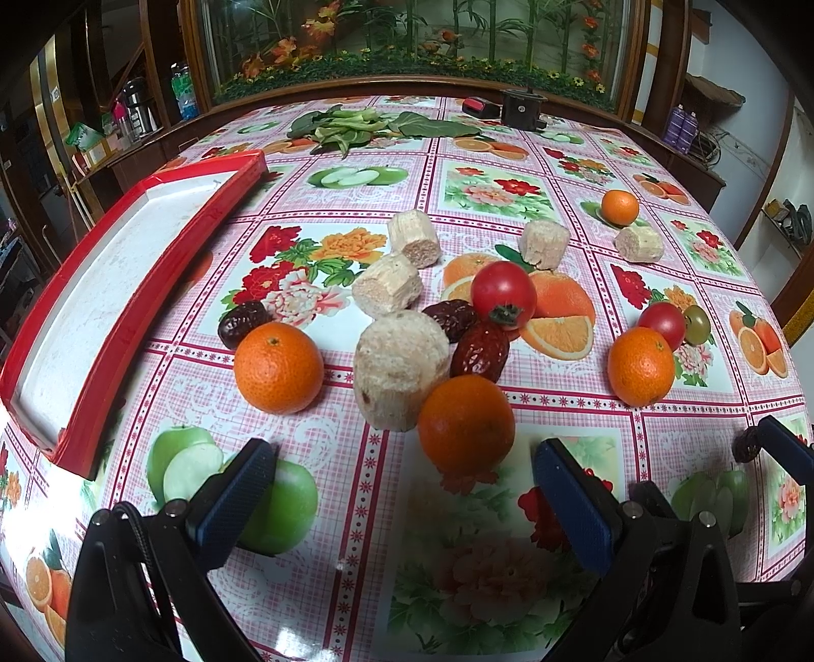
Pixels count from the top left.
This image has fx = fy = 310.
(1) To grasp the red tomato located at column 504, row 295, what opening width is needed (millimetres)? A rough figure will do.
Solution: The red tomato located at column 504, row 295: about 30 millimetres.
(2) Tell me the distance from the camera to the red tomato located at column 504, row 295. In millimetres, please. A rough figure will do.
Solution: It's 124 millimetres away.
